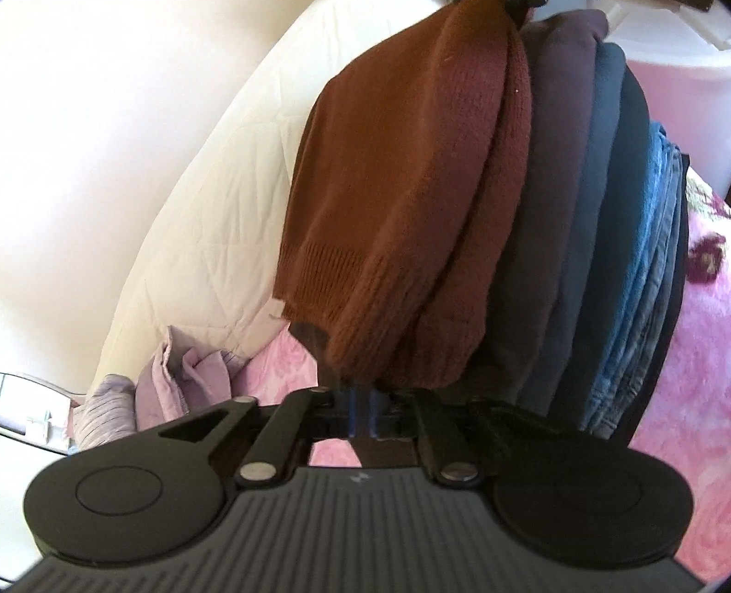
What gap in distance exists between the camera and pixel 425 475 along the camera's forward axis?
2.40 inches

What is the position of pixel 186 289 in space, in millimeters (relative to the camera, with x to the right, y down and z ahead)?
(-320, -12, 558)

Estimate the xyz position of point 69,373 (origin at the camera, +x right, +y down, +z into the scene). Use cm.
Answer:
(-101.5, 26.8, 83.4)

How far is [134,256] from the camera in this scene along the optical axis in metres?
0.65

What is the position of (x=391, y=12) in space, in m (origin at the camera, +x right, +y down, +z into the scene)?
(0.037, -0.373, 0.337)

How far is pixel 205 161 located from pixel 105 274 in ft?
1.43

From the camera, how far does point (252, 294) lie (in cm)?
57.6

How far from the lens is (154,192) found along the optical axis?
1.880ft

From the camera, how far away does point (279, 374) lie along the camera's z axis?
0.58 meters

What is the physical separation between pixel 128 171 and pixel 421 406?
2.283 feet

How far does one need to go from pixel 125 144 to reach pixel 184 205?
0.20 meters

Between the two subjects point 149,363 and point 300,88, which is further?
point 149,363

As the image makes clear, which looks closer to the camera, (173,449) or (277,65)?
(173,449)

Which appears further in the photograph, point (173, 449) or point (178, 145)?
point (178, 145)

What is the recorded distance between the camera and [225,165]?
0.46 metres

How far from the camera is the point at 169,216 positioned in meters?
0.53

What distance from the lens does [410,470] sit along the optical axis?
2.48 inches

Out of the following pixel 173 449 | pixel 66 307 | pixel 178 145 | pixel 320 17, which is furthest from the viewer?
pixel 66 307

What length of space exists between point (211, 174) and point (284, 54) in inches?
8.42

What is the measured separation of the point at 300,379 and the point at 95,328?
691mm

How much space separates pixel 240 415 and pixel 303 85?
452 mm

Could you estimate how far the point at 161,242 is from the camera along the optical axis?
1.771 feet

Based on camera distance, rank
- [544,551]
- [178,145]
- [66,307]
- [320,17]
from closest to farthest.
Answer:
1. [544,551]
2. [320,17]
3. [178,145]
4. [66,307]
